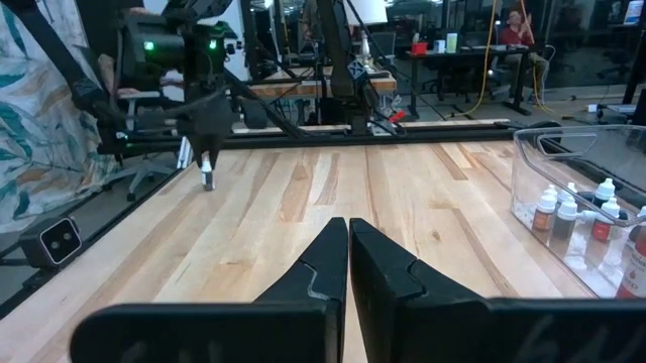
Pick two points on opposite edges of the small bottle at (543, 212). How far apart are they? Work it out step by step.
True span ≈ 4.8 cm
Opposite edges: (539, 230), (550, 192)
Span in pixels = √((550 − 539)² + (230 − 192)²) = 40 px
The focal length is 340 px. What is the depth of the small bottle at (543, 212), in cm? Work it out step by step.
Distance from the camera = focal length × true span / span in pixels = 340 × 4.8 / 40 = 40.8 cm
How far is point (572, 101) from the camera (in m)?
3.460
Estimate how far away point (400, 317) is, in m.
0.063
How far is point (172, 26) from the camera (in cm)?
42.1
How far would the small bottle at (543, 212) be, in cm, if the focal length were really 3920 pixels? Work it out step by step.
Distance from the camera = focal length × true span / span in pixels = 3920 × 4.8 / 40 = 470.4 cm
